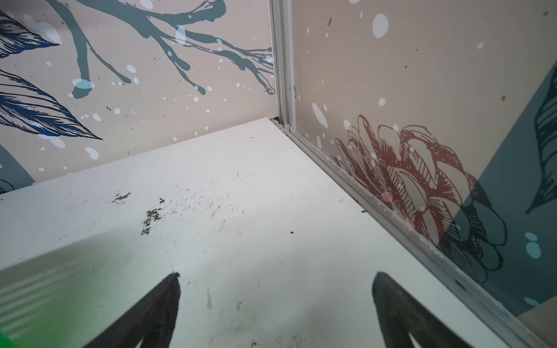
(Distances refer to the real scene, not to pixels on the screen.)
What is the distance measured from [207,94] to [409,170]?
1.435ft

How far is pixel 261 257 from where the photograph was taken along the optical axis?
236 mm

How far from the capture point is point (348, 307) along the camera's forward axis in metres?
0.190

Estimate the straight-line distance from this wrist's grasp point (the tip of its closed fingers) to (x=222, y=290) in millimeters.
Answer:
148

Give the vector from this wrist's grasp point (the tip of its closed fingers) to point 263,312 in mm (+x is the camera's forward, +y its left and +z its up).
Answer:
(98, 14, -79)

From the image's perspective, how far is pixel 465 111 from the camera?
0.187 meters

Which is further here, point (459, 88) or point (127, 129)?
point (127, 129)

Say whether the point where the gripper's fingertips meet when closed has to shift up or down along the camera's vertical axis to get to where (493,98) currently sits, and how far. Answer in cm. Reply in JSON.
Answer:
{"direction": "up", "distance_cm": 10.9}

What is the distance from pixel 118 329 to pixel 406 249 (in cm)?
26.5

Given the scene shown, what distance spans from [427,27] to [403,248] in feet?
0.721

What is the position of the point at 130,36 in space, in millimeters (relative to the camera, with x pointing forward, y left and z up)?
(367, 276, 238)

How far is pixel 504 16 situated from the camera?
0.476 feet

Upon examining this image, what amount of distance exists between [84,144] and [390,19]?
0.581 meters

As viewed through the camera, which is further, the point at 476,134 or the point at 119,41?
the point at 119,41

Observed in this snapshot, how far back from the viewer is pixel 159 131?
0.462 metres

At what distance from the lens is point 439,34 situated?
0.602ft

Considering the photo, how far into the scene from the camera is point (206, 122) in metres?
0.497

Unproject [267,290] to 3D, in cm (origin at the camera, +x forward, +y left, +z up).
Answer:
(20.8, 1.0, -11.8)

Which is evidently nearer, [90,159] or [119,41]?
[119,41]

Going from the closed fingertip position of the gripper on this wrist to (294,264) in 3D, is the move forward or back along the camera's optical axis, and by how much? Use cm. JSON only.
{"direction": "forward", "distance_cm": 13.1}

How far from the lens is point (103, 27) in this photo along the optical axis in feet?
1.137

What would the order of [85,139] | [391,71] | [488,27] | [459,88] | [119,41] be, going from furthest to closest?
1. [85,139]
2. [119,41]
3. [391,71]
4. [459,88]
5. [488,27]

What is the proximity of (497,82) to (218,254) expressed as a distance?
31.6 centimetres

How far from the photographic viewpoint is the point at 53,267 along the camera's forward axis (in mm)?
250

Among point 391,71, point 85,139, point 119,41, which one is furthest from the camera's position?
point 85,139

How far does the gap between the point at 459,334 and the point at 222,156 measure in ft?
1.315

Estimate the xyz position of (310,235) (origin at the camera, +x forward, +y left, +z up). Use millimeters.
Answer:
(253, -44, -76)
